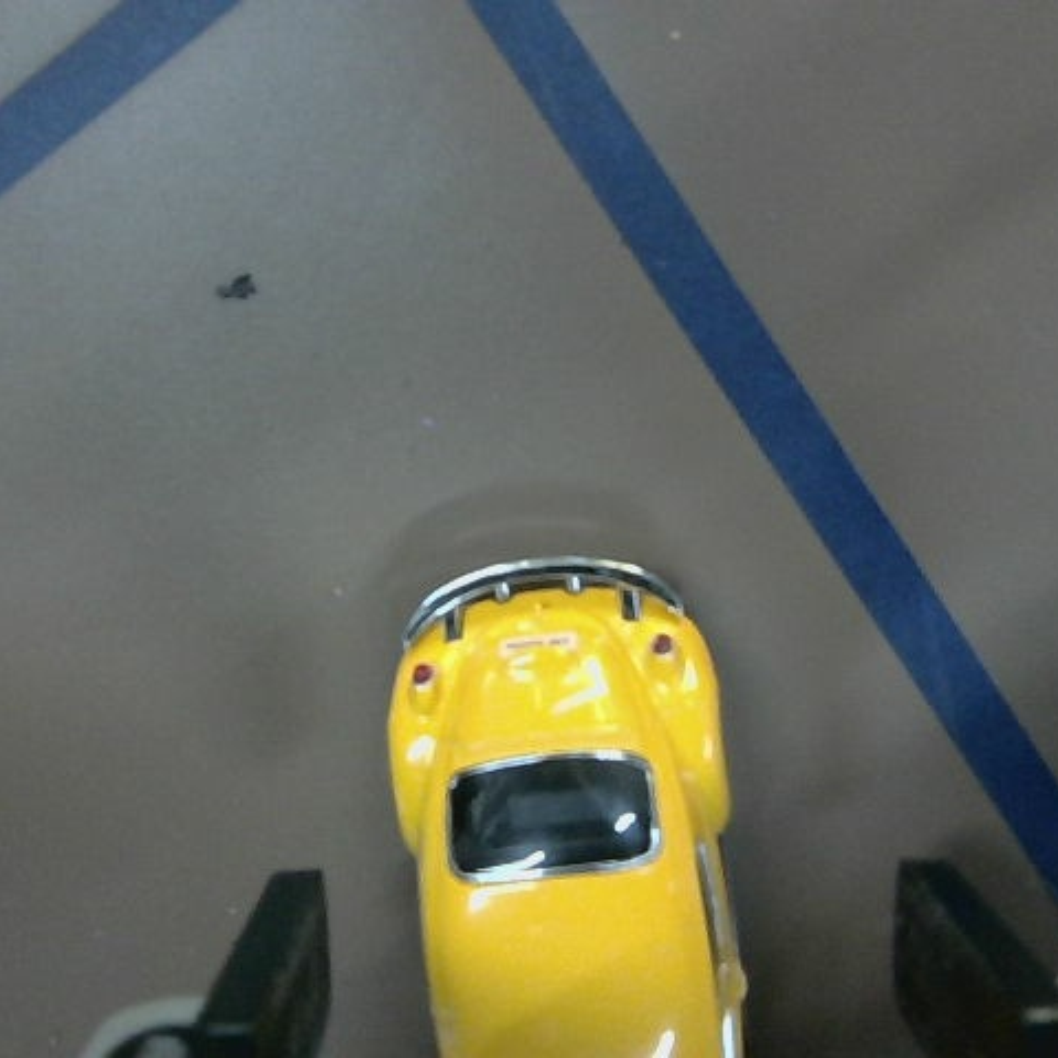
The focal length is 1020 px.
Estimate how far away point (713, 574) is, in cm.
15.7
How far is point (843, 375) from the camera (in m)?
0.15
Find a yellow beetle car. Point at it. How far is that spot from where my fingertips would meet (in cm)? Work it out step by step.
Where the fingertips would meet: pixel (606, 905), depth ~ 16.0 cm
Yellow beetle car: pixel (560, 787), depth ~ 13.1 cm
Forward = object depth - fingertip depth = 13.1 - 16.0 = -2.9 cm
Right of the fingertips ~ -0.8 cm
Down from the fingertips ~ -2.6 cm
Straight-line distance = sqrt(forward**2 + right**2 + down**2) = sqrt((-2.9)**2 + (-0.8)**2 + (-2.6)**2) = 4.0 cm
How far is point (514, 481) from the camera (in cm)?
15.7
